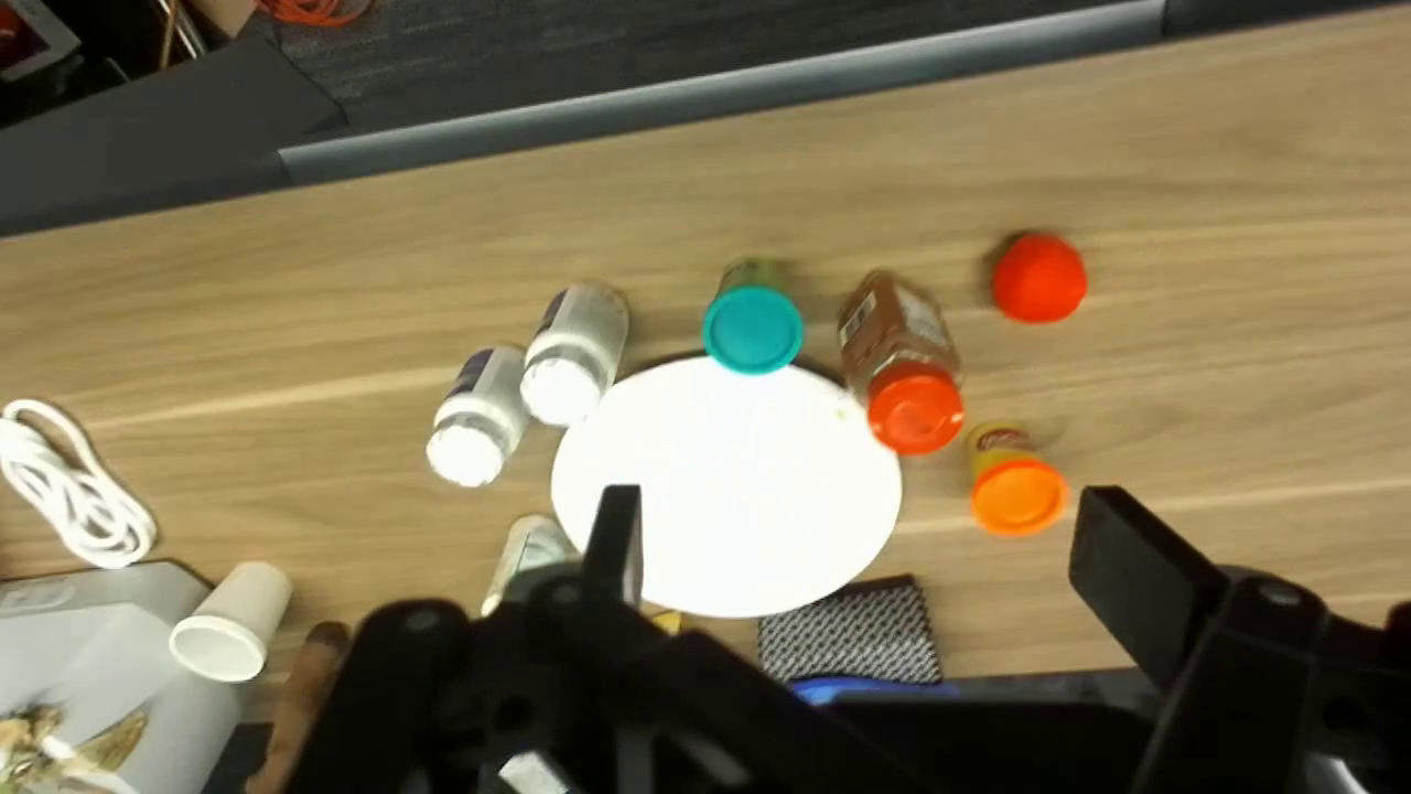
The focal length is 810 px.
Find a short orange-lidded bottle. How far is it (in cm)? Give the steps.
Location: (894, 338)
Opposite edges: (847, 384), (951, 341)
Apparent size = √((951 - 847)² + (384 - 341)²) = 113 px
Physical size ≈ 5.3 cm
Distance from the camera = focal length × physical size / apparent size = 810 × 5.3 / 113 = 38.0 cm
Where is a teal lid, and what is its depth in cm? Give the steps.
Location: (752, 332)
Opposite edges: (702, 329), (804, 329)
Apparent size = 804 - 702 = 102 px
Physical size ≈ 5.1 cm
Distance from the camera = focal length × physical size / apparent size = 810 × 5.1 / 102 = 40.5 cm
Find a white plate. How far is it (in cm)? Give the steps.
Location: (756, 461)
Opposite edges: (554, 470), (899, 507)
Apparent size = √((899 - 554)² + (507 - 470)²) = 347 px
Physical size ≈ 22.0 cm
Distance from the camera = focal length × physical size / apparent size = 810 × 22.0 / 347 = 51.4 cm
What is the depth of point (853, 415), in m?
0.48
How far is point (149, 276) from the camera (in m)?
0.47
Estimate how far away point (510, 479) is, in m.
0.54
